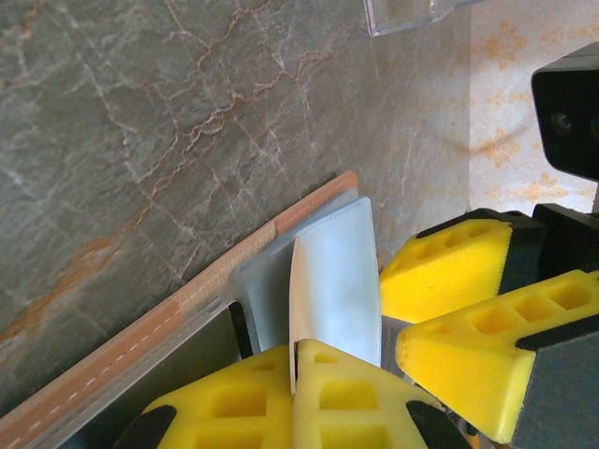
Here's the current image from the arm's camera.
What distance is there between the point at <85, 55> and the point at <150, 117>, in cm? roughly 1.6 cm
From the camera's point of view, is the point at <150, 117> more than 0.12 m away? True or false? false
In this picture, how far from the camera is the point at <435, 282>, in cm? roughly 15.3 cm
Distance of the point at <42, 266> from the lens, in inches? roughly 2.4 in
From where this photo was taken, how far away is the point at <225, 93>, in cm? roughly 9.4 cm
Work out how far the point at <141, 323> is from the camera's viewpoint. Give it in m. roughly 0.078 m
